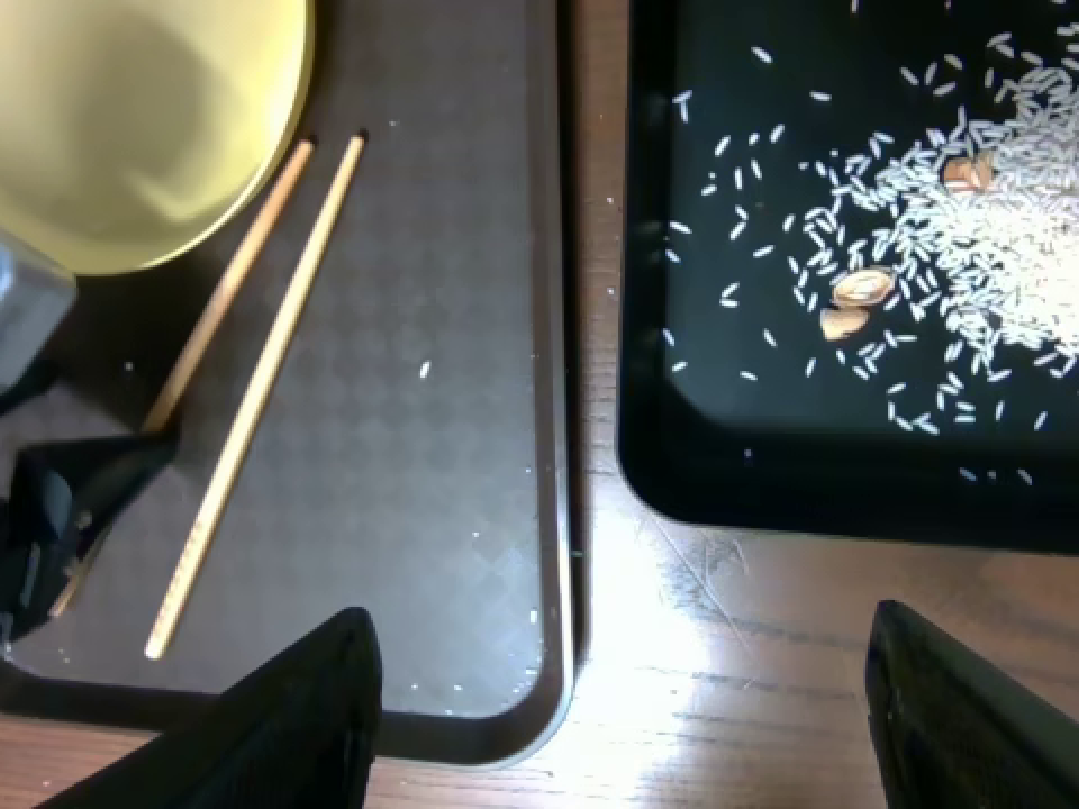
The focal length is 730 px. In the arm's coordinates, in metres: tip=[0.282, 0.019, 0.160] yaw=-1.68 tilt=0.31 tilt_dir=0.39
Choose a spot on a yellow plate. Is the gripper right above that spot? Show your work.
Yellow plate: pixel (100, 113)
Going straight down, the gripper lands at: (683, 423)
Gap right in the picture ~ -0.224 m
Gap up in the picture ~ 0.113 m
Picture right, in the arm's axes = (cos(yaw), sin(yaw)) = (cos(-1.68), sin(-1.68)) = (-0.109, -0.994)
Picture up, in the arm's axes = (-sin(yaw), cos(yaw)) = (0.994, -0.109)
Move = gap right * picture right + gap up * picture up = -0.224 * (-0.109, -0.994) + 0.113 * (0.994, -0.109) = (0.137, 0.210) m
Target = tip + move = (0.282, 0.019) + (0.137, 0.210) = (0.419, 0.229) m
Distance to move = sqrt(0.137**2 + 0.210**2) = 0.251 m
Lined up (within 0.02 m)? 0.251 >= 0.02, so no
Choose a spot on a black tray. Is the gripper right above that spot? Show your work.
Black tray: pixel (774, 452)
Going straight down, the gripper lands at: (683, 423)
Gap right in the picture ~ 0.032 m
Gap up in the picture ~ -0.010 m
Picture right, in the arm's axes = (cos(yaw), sin(yaw)) = (cos(-1.68), sin(-1.68)) = (-0.109, -0.994)
Picture up, in the arm's axes = (-sin(yaw), cos(yaw)) = (0.994, -0.109)
Move = gap right * picture right + gap up * picture up = 0.032 * (-0.109, -0.994) + (-0.010) * (0.994, -0.109) = (-0.013, -0.031) m
Target = tip + move = (0.282, 0.019) + (-0.013, -0.031) = (0.269, -0.012) m
Distance to move = sqrt((-0.013)**2 + (-0.031)**2) = 0.034 m
Lined up (within 0.02 m)? 0.034 >= 0.02, so no
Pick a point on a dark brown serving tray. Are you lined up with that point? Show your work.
Dark brown serving tray: pixel (399, 502)
Going straight down, the gripper lands at: (683, 423)
Gap right in the picture ~ -0.111 m
Gap up in the picture ~ -0.035 m
Picture right, in the arm's axes = (cos(yaw), sin(yaw)) = (cos(-1.68), sin(-1.68)) = (-0.109, -0.994)
Picture up, in the arm's axes = (-sin(yaw), cos(yaw)) = (0.994, -0.109)
Move = gap right * picture right + gap up * picture up = -0.111 * (-0.109, -0.994) + (-0.035) * (0.994, -0.109) = (-0.023, 0.114) m
Target = tip + move = (0.282, 0.019) + (-0.023, 0.114) = (0.259, 0.133) m
Distance to move = sqrt((-0.023)**2 + 0.114**2) = 0.116 m
Lined up (within 0.02 m)? 0.116 >= 0.02, so no
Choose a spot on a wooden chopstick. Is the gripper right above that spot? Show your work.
Wooden chopstick: pixel (288, 315)
Going straight down, the gripper lands at: (683, 423)
Gap right in the picture ~ -0.151 m
Gap up in the picture ~ 0.038 m
Picture right, in the arm's axes = (cos(yaw), sin(yaw)) = (cos(-1.68), sin(-1.68)) = (-0.109, -0.994)
Picture up, in the arm's axes = (-sin(yaw), cos(yaw)) = (0.994, -0.109)
Move = gap right * picture right + gap up * picture up = -0.151 * (-0.109, -0.994) + 0.038 * (0.994, -0.109) = (0.054, 0.146) m
Target = tip + move = (0.282, 0.019) + (0.054, 0.146) = (0.336, 0.165) m
Distance to move = sqrt(0.054**2 + 0.146**2) = 0.156 m
Lined up (within 0.02 m)? 0.156 >= 0.02, so no
